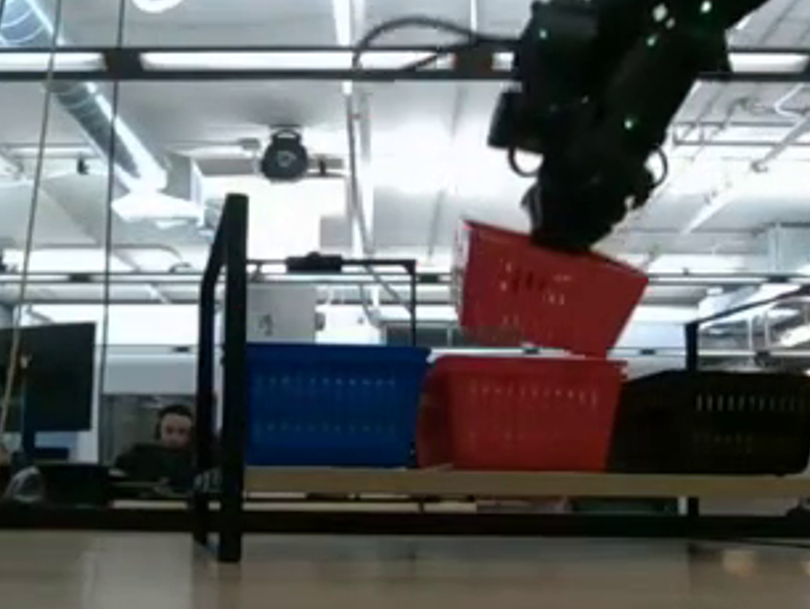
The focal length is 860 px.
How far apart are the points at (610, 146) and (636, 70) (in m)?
0.102
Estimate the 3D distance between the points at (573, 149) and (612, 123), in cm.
8.5
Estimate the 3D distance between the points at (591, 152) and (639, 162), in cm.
3.0
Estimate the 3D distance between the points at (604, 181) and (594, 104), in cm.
9.6
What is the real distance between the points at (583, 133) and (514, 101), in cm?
7.0
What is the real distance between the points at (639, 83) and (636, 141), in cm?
3.8
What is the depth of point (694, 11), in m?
0.596
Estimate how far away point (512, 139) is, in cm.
61.5
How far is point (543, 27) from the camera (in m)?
0.639
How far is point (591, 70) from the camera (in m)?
0.630
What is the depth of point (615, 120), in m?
0.587
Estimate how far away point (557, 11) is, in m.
0.639
